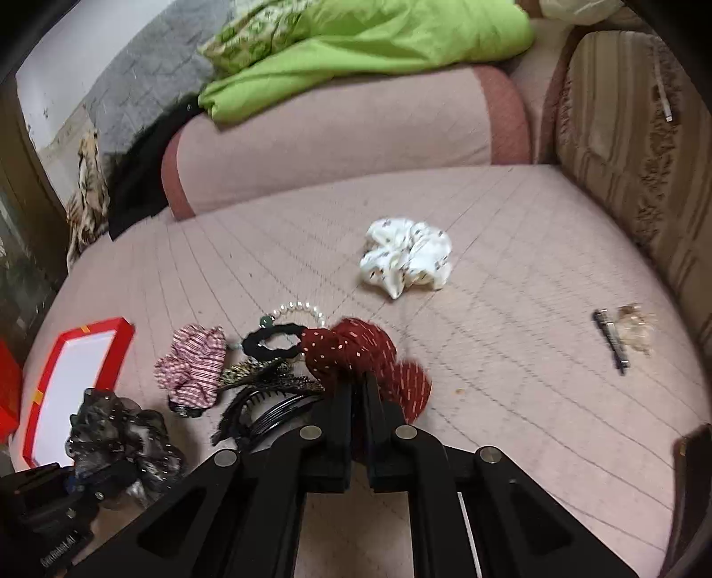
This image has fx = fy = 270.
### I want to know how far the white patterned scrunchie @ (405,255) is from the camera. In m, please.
About 0.205 meters.

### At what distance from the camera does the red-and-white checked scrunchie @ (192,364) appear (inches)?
About 7.7 inches.

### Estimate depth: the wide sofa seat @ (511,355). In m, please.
About 0.180 meters.

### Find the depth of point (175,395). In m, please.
About 0.179 meters.

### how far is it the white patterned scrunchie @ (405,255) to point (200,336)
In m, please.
About 0.180 meters.

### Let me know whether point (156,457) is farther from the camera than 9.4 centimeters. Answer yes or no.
Yes.

